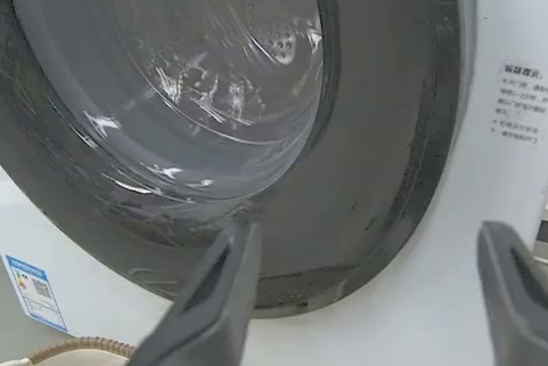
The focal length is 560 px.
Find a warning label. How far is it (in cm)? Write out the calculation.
Pixel: (522, 104)
Edges: (515, 140), (531, 67)
Apparent span = √((531 - 515)² + (140 - 67)²) = 75 px
True span ≈ 4.5 cm
Distance from the camera = focal length × true span / apparent span = 560 × 4.5 / 75 = 33.6 cm
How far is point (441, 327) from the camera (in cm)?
45.5
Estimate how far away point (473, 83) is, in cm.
34.2
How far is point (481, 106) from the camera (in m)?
0.347
